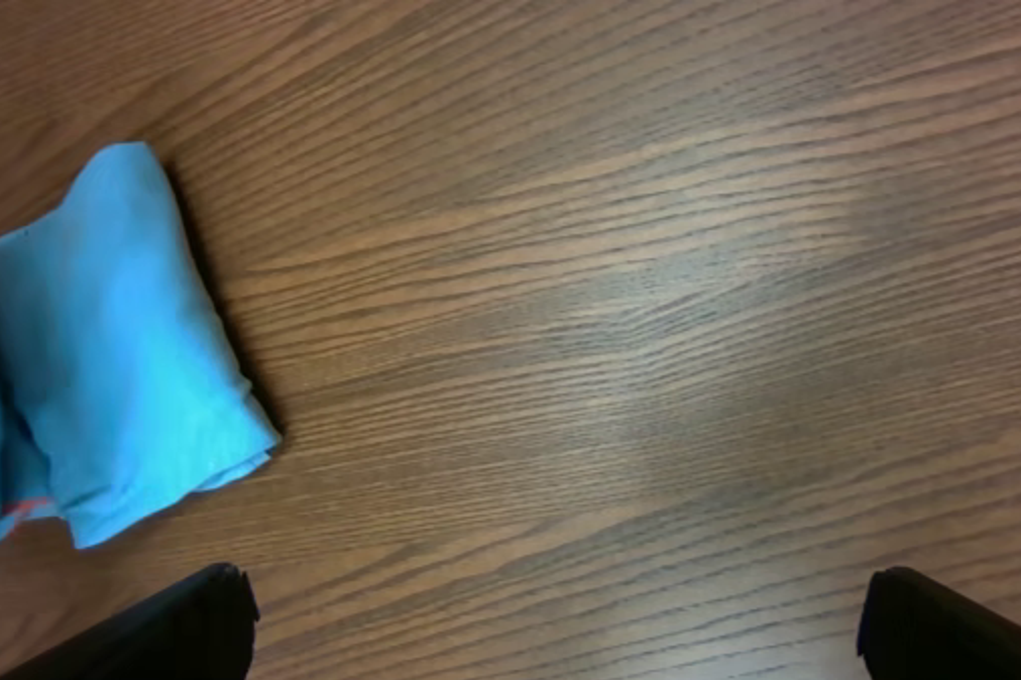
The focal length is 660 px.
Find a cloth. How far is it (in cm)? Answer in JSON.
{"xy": [130, 420], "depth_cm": 33.1}
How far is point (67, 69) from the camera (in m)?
0.382
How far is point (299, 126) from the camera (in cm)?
34.8
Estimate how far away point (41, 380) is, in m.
0.344
